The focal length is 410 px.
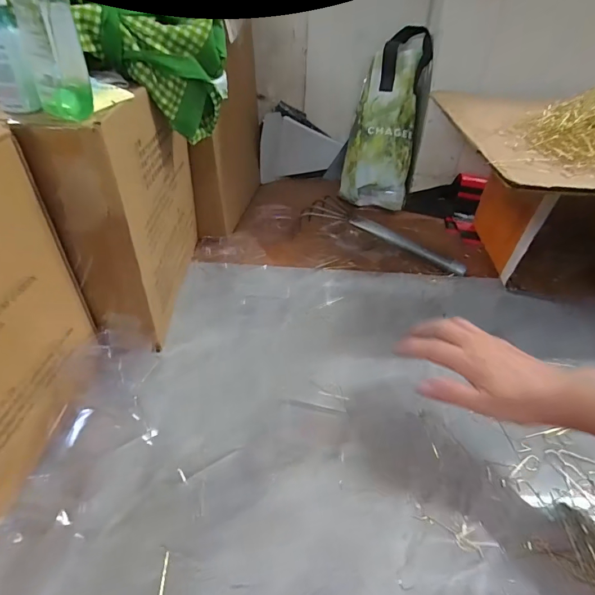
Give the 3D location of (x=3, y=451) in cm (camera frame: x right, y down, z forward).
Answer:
(-24.9, 13.0, 34.4)

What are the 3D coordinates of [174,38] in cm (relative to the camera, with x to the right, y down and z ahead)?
(-12.9, -27.3, 42.8)

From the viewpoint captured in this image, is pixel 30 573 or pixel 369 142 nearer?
pixel 30 573

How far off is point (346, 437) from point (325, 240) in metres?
0.39

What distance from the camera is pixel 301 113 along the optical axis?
0.90m

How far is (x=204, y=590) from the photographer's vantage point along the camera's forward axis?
31.1cm

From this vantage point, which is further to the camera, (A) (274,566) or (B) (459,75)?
(B) (459,75)

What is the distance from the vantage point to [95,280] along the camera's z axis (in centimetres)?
44.5

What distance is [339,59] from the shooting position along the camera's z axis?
33.73 inches

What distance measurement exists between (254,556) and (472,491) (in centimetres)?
20.8

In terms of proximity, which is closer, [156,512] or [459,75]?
[156,512]

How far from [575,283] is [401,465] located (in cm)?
45.3

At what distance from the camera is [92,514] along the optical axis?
1.152 feet

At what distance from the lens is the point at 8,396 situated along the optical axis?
13.75 inches

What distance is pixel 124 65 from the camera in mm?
434

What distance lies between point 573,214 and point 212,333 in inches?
22.87

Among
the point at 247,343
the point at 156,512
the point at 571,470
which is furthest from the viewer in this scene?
the point at 247,343

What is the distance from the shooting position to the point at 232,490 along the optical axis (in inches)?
14.46

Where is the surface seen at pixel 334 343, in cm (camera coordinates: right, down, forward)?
(4.7, 5.9, 51.6)

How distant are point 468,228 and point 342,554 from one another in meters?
0.69

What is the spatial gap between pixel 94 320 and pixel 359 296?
349 mm

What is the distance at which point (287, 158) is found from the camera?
93.0 cm

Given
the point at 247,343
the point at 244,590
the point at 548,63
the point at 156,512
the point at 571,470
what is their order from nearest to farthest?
1. the point at 244,590
2. the point at 156,512
3. the point at 571,470
4. the point at 247,343
5. the point at 548,63
